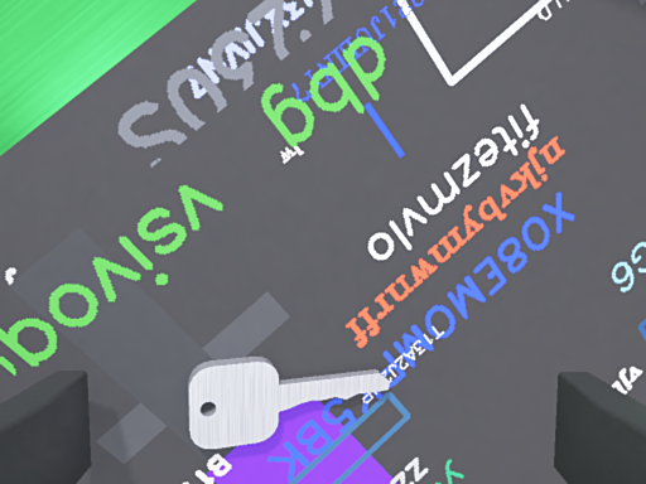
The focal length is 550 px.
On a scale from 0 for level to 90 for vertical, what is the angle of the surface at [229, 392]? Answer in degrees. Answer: 0 deg
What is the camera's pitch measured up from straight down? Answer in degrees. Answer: 21 deg
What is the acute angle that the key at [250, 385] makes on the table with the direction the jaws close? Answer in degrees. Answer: 1 deg
